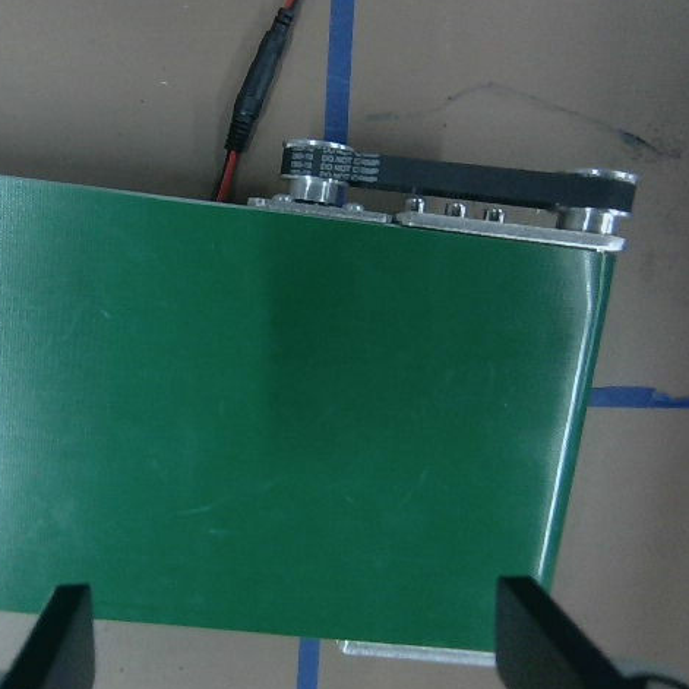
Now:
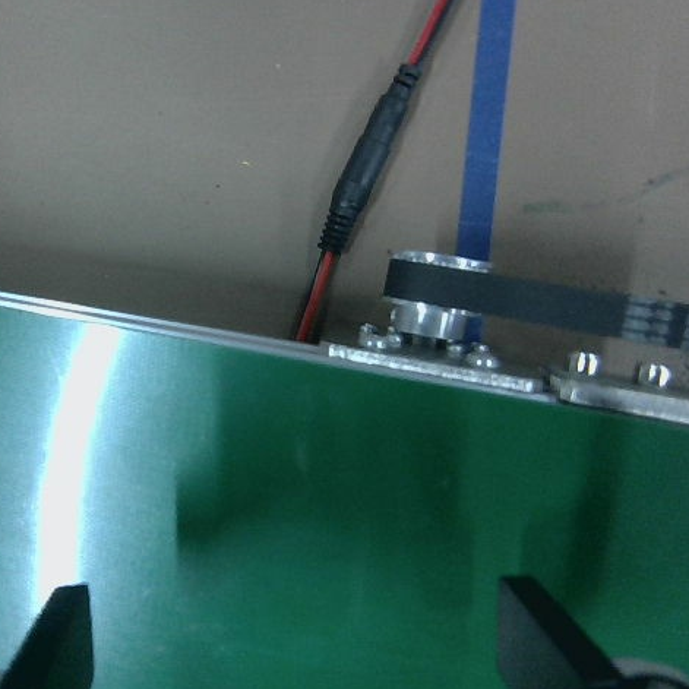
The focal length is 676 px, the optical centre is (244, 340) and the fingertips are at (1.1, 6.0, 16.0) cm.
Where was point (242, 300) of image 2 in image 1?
[167, 190]
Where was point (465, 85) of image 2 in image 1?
[324, 26]
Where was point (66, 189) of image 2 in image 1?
[14, 104]
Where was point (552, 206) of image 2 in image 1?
[386, 116]
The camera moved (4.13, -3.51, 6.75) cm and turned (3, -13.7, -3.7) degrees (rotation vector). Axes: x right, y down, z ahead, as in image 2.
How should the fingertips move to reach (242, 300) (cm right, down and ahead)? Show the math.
In image 1: (167, 190)
Lens distortion: small
Corrected for the turn = (167, 190) rotated by (-3, 13.7, 3.7) degrees = (338, 227)
Disparity in x = 338 − 242 = 96 px
Pixels from centre = 338 − 244 = 94 px
Depth = (focal length × move right − pixels from centre × move ahead) ÷ disparity = (676 × 4.13 − 94 × 6.75) ÷ 96 = (2791.88 − 634.5) ÷ 96 = 2157.38 ÷ 96 = 22.5 cm
Right of the camera = (x − centre x) × depth ÷ focal length = (242 − 244) × 22.5 ÷ 676 = -0.1 cm
Down from the camera = (y − centre y) × depth ÷ focal length = (300 − 340) × 22.5 ÷ 676 = -1.3 cm
Offset = (right, down, depth) − fingertips = (-0.1, -1.3, 22.5) − (1.1, 6.0, 16.0) = (-1.2, -7.3, 6.5) cm
Would the fingertips close on that exact spot? no
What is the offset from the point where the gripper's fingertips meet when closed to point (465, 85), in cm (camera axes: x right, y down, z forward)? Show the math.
In image 1: (324, 26)
Lens distortion: small
Corrected for the turn = (324, 26) rotated by (-3, 13.7, 3.7) degrees = (512, 61)
Disparity in x = 512 − 465 = 47 px
Pixels from centre = 512 − 244 = 268 px
Depth = (focal length × move right − pixels from centre × move ahead) ÷ disparity = (676 × 4.13 − 268 × 6.75) ÷ 47 = (2791.88 − 1809) ÷ 47 = 982.88 ÷ 47 = 20.9 cm
Right of the camera = (x − centre x) × depth ÷ focal length = (465 − 244) × 20.9 ÷ 676 = 6.8 cm
Down from the camera = (y − centre y) × depth ÷ focal length = (85 − 340) × 20.9 ÷ 676 = -7.9 cm
Offset = (right, down, depth) − fingertips = (6.8, -7.9, 20.9) − (1.1, 6.0, 16.0) = (5.7, -13.9, 4.9) cm
Would the fingertips close on that exact spot? no
